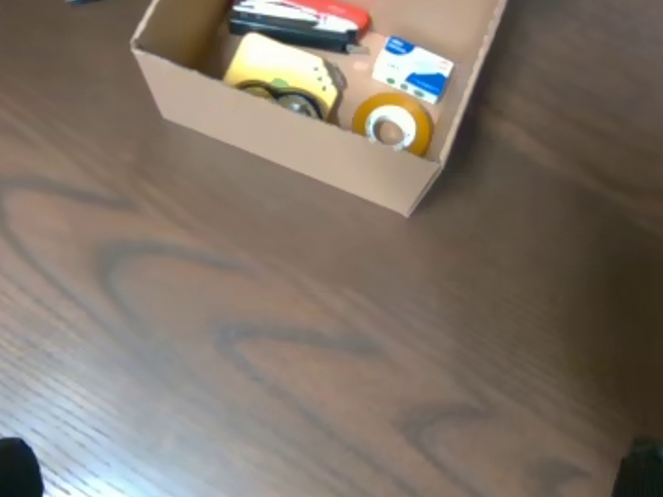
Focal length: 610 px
depth of the spot at (x=574, y=43) (metres) = 0.48
distant one of the spot at (x=41, y=0), the spot at (x=215, y=432) = spot at (x=41, y=0)
the spot at (x=278, y=69) depth value (metres) = 0.43
range to the spot at (x=285, y=0) (metres) = 0.44
measured distance the spot at (x=285, y=0) to the spot at (x=297, y=414) (metres) = 0.29
distance camera to the spot at (x=82, y=235) (metres) = 0.41
the spot at (x=297, y=414) depth (from camera) (metres) = 0.39
